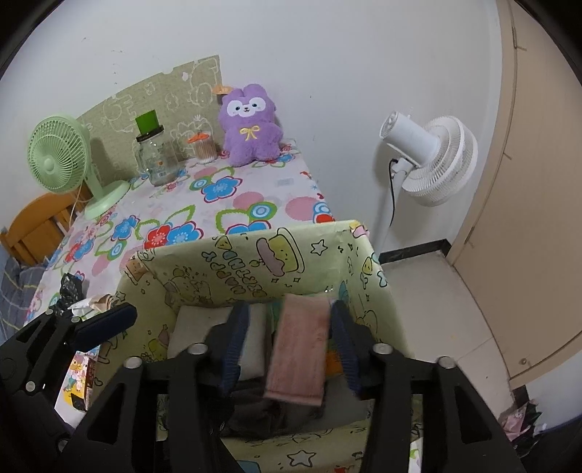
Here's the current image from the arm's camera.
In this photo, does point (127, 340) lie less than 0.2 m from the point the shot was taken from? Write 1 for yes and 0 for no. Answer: 1
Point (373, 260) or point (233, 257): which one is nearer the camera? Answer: point (373, 260)
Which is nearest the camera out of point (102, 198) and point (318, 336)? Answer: point (318, 336)
